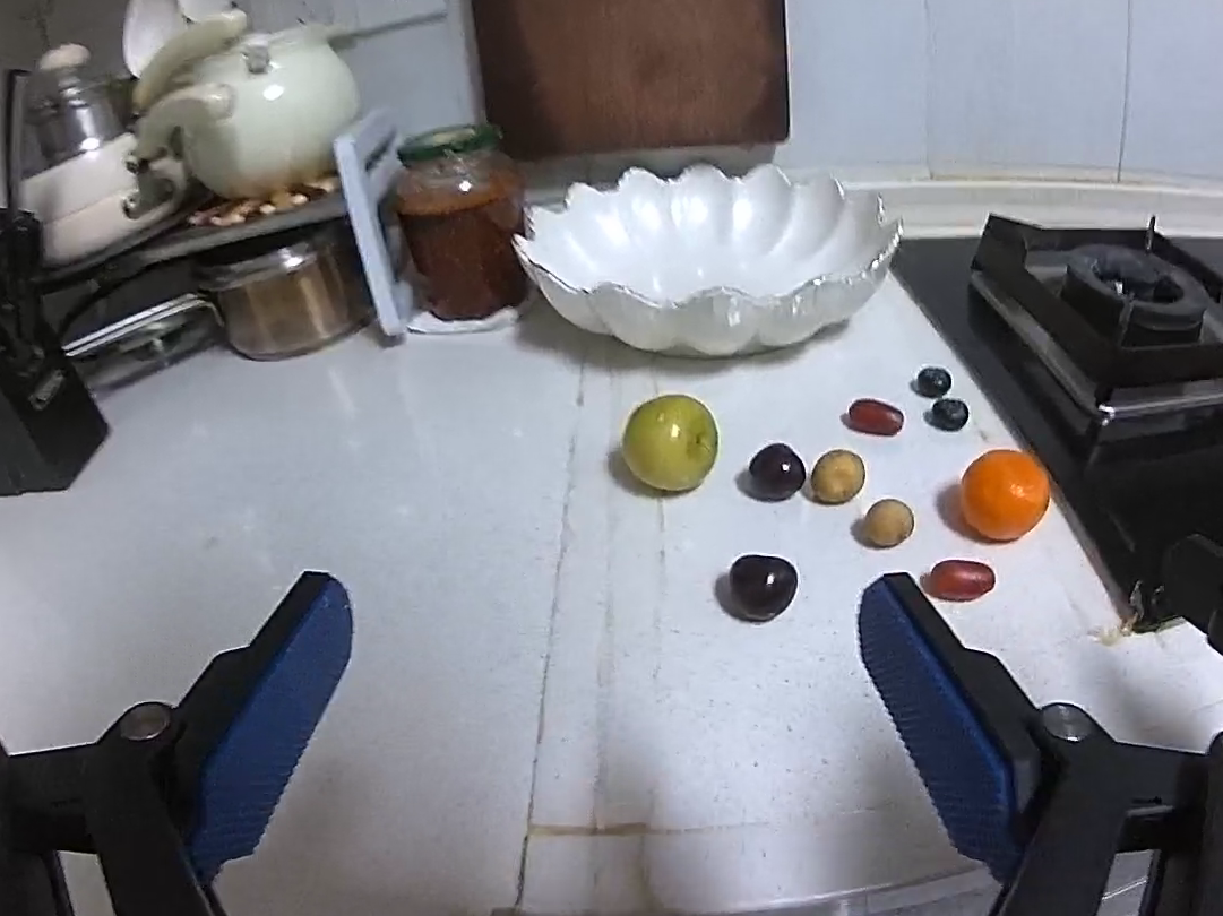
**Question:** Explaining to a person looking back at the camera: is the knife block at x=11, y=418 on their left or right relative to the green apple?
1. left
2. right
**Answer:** 2.

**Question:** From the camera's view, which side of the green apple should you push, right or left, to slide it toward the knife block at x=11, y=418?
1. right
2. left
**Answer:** 1.

